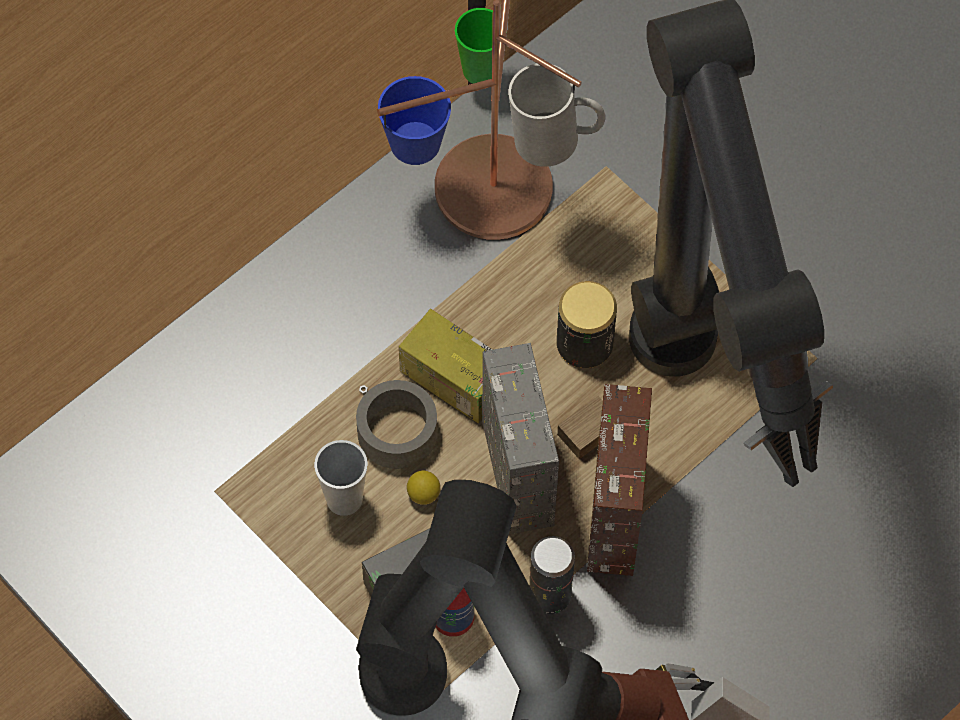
what depth is the ball at (423,487) at
In m, please.
3.50 m

For this image, is the camera closer to the spot at pixel (17,147) or not, when compared with the cup at (342,475)? Answer yes or no.
no

Is the spot at pixel (612,485) out past 1.3 m from the camera? Answer yes or no.
yes

Let me know whether the spot at pixel (489,658) is farther from the camera than 6 m. Answer yes or no.
no

What's the distance to the spot at pixel (642,526) from the camera position, in m?
3.52 m

